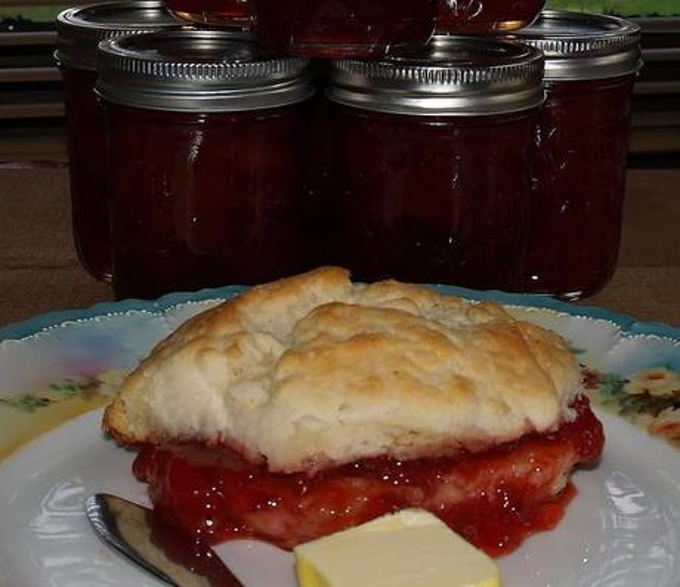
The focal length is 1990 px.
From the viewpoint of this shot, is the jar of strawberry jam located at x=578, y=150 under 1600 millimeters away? Yes
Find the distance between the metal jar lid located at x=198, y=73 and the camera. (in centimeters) Approximately 65.5 centimeters.
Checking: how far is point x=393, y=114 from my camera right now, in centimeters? 65.9 centimeters.
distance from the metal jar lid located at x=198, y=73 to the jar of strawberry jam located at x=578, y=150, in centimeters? Looks like 14.5 centimeters.
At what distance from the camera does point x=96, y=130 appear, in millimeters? It's roughly 735 millimeters from the lens.
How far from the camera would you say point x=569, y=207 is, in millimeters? Approximately 722 millimeters.
